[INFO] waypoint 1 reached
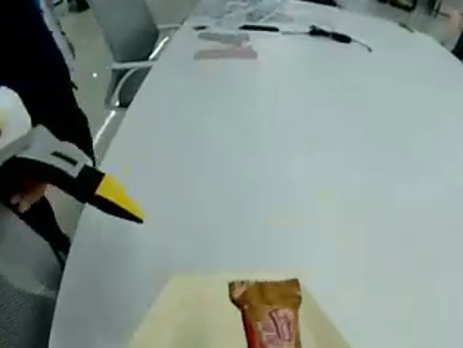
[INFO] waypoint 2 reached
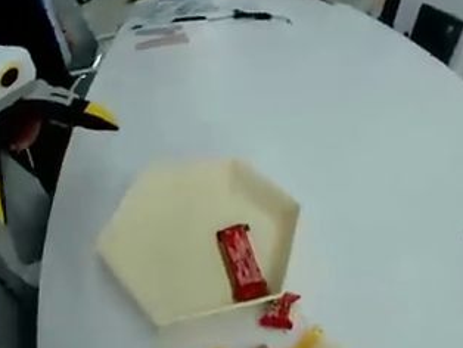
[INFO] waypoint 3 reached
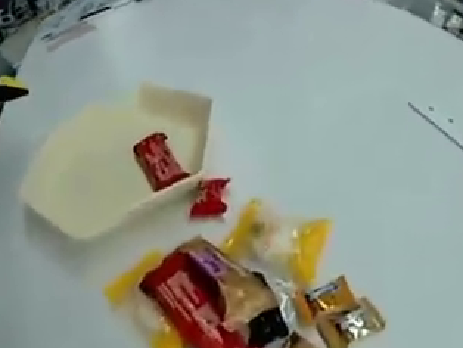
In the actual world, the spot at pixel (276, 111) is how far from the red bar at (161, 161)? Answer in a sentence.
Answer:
The actual distance between the spot at pixel (276, 111) and the red bar at (161, 161) is close to 15.5 cm.
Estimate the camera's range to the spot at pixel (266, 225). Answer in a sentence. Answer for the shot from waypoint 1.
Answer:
The picture puts the spot at pixel (266, 225) at a depth of 36.1 cm.
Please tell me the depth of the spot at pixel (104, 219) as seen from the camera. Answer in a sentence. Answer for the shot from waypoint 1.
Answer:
From the look of it, the spot at pixel (104, 219) is 36.4 cm from the camera.
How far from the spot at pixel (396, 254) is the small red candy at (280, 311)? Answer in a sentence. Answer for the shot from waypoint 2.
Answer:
Taking depth into account, the small red candy at (280, 311) and the spot at pixel (396, 254) are 17.0 cm apart.
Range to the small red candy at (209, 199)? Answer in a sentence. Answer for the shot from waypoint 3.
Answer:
The small red candy at (209, 199) is at a depth of 25.2 cm.
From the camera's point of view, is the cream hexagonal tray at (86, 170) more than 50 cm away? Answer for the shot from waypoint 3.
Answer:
No.
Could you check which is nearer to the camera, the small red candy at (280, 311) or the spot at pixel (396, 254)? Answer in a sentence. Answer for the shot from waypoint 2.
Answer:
In the depth comparison of the small red candy at (280, 311) and the spot at pixel (396, 254), the closer one is the small red candy at (280, 311).
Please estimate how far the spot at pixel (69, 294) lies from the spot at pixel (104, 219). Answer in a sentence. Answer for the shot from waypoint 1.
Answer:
Between the spot at pixel (69, 294) and the spot at pixel (104, 219), the distance is 10.4 cm.
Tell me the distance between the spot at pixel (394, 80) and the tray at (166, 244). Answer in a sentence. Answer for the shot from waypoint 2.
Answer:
A string stretched from the spot at pixel (394, 80) to the tray at (166, 244) would measure 72.3 cm.
